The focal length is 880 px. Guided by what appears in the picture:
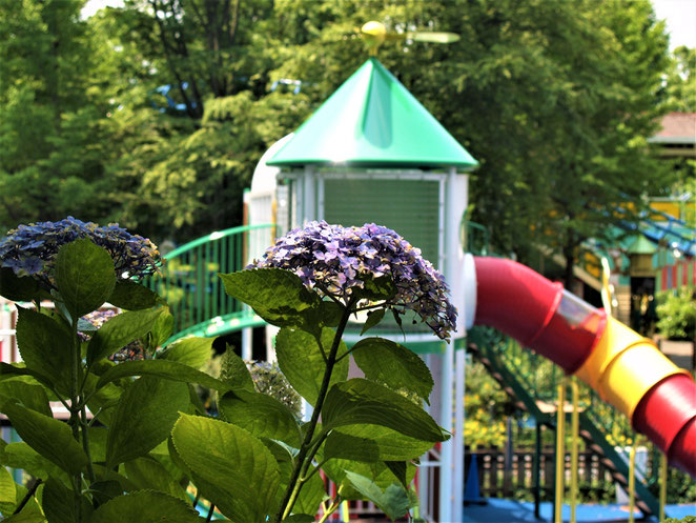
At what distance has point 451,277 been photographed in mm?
8477

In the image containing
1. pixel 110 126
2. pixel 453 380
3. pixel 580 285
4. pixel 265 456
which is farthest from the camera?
pixel 580 285

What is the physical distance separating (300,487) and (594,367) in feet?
29.0

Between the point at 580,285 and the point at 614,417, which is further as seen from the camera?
the point at 580,285

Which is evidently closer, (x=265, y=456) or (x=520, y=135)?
(x=265, y=456)

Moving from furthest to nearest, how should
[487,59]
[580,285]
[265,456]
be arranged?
[580,285], [487,59], [265,456]

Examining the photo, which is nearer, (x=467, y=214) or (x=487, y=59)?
(x=467, y=214)

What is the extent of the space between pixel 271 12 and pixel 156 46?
3.11 meters

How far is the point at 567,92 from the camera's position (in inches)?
663

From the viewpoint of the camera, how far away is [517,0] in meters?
17.9

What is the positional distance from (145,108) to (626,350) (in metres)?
14.9

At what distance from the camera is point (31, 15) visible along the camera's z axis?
796 inches

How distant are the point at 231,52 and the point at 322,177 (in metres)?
13.6

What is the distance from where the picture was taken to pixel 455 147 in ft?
27.5

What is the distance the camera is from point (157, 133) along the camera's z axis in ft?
69.9

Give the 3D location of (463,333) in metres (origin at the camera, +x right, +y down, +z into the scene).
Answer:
(1.20, 0.75, 9.25)

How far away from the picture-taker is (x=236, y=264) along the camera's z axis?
44.0ft

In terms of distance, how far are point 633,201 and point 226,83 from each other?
10.3 meters

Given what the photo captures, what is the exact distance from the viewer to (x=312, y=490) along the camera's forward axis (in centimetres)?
168

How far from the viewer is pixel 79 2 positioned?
67.9 ft

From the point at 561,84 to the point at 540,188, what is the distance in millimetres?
2984

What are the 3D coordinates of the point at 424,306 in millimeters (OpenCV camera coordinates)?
(118, 70, 1364)

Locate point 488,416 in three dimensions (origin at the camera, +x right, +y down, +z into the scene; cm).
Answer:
(221, 244, 1395)
